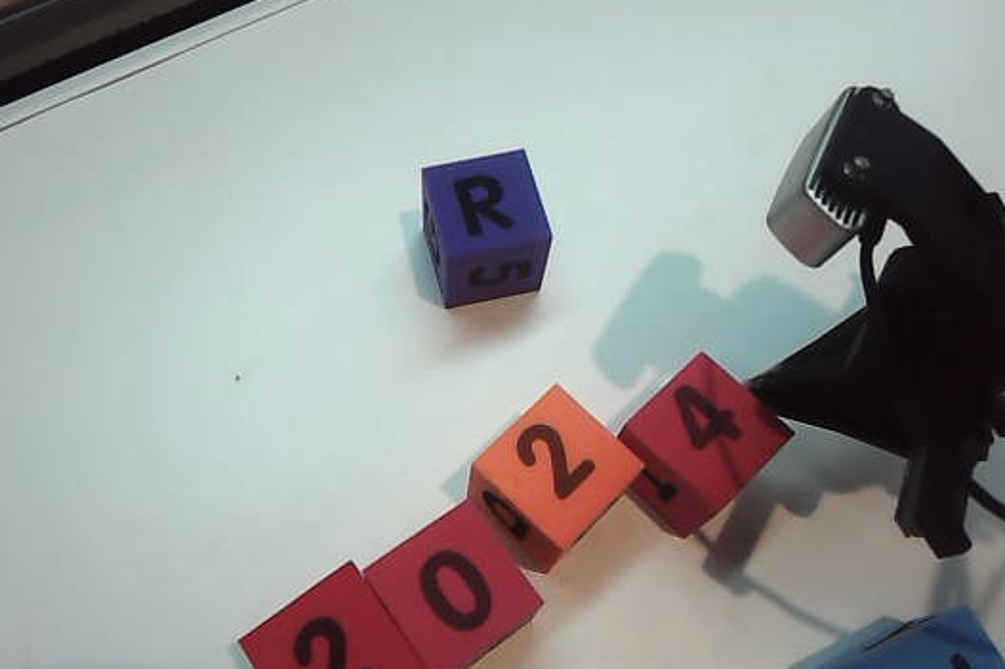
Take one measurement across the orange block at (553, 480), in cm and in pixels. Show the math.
Actual size ≈ 5.0 cm
Endpoints: (505, 432), (594, 521)
Apparent size = √((594 - 505)² + (521 - 432)²) = 126 px
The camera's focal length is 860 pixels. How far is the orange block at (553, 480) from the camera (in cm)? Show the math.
Distance from the camera = focal length × actual size / apparent size = 860 × 5.0 / 126 = 34.1 cm
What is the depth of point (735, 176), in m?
0.467
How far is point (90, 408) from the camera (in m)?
0.406
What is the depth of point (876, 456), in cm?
40.8
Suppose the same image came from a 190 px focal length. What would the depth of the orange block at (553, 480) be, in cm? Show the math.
Distance from the camera = focal length × actual size / apparent size = 190 × 5.0 / 126 = 7.5 cm
